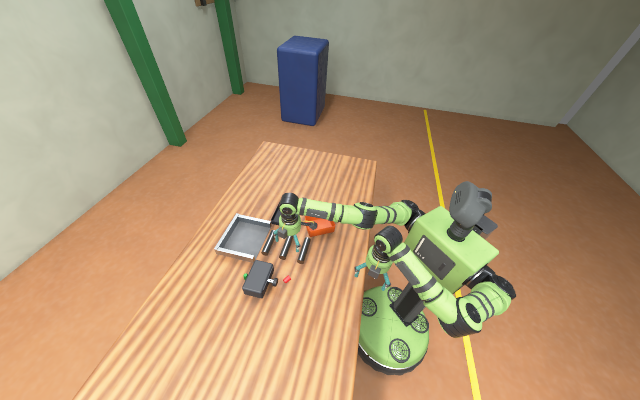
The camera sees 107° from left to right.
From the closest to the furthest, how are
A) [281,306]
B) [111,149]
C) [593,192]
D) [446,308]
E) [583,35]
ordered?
[446,308]
[281,306]
[111,149]
[593,192]
[583,35]

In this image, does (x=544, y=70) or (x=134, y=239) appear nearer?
(x=134, y=239)

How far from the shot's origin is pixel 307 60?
3.298 m

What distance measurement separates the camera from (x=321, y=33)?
4.285m

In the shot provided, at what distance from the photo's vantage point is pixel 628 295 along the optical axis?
2.187 m

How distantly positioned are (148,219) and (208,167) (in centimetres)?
94.9

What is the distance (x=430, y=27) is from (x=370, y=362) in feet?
15.502

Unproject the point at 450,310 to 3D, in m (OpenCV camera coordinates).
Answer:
(0.339, 0.287, 0.626)

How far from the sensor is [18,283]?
1.971 metres

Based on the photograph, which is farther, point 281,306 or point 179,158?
point 179,158

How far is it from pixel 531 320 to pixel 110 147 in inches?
172.40

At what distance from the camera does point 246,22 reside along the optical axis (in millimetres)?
4429

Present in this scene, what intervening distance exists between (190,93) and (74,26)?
5.049 ft

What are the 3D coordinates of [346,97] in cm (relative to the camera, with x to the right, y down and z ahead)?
(54.1, -209.1, 491.0)

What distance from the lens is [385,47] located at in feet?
13.831

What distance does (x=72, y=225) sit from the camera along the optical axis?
239.2cm

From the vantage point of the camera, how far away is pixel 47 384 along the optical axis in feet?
5.051

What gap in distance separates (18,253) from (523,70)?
679.3 cm

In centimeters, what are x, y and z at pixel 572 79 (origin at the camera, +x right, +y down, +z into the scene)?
(413.8, -197.5, 394.4)

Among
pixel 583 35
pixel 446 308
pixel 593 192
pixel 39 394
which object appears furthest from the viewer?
pixel 583 35

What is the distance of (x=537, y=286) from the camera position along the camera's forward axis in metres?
2.201

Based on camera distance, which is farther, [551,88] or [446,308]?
[551,88]

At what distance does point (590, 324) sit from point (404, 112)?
378.1 cm
